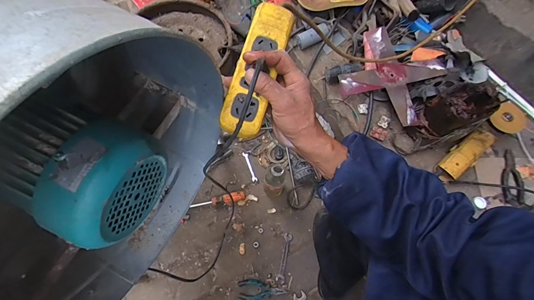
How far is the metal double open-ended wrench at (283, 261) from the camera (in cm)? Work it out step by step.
Opposite edges: (288, 233), (279, 284)
Actual span parallel to the image plane ≈ 16.3 cm
Span in pixels = sqrt((288 - 279)^2 + (284 - 233)^2) = 52 px
Focal length ≈ 280 px
Depth = focal length * actual span / span in pixels = 280 * 16.3 / 52 = 87.8 cm
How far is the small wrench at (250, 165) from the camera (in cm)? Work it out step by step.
Opposite edges: (244, 152), (256, 183)
Actual span parallel to the image plane ≈ 11.6 cm
Span in pixels = sqrt((256 - 244)^2 + (183 - 152)^2) = 33 px
Depth = focal length * actual span / span in pixels = 280 * 11.6 / 33 = 98.4 cm
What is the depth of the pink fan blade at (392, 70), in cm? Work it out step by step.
Opposite edges: (338, 76), (418, 121)
Actual span parallel to the image plane ≈ 27.3 cm
Span in pixels = sqrt((418 - 338)^2 + (121 - 76)^2) = 92 px
Depth = focal length * actual span / span in pixels = 280 * 27.3 / 92 = 83.1 cm
